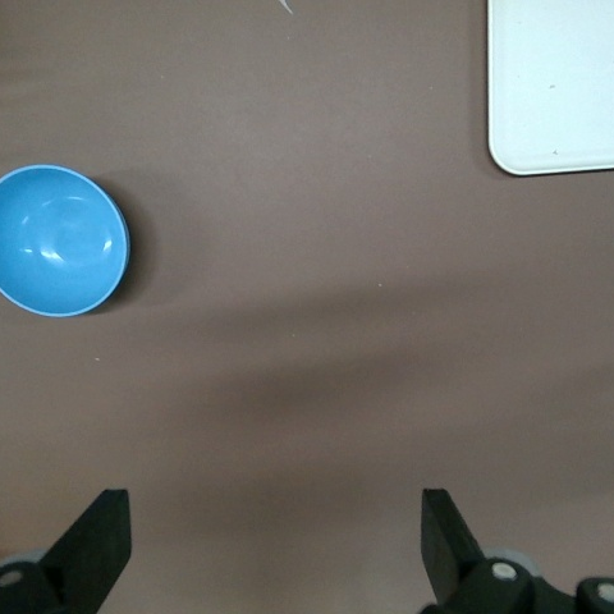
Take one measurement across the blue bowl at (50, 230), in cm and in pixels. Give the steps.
Real size ≈ 13.1 cm
Edge pixels: (0, 291), (101, 189)
Size in pixels = sqrt((101 - 0)^2 + (291 - 189)^2) = 144 px
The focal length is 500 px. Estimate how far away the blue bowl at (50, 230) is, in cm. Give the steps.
Distance from the camera = focal length * real size / size in pixels = 500 * 13.1 / 144 = 45.5 cm
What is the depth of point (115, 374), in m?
0.516
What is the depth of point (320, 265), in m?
0.495
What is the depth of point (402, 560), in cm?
56.4
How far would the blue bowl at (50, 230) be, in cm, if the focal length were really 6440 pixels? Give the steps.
Distance from the camera = focal length * real size / size in pixels = 6440 * 13.1 / 144 = 585.9 cm
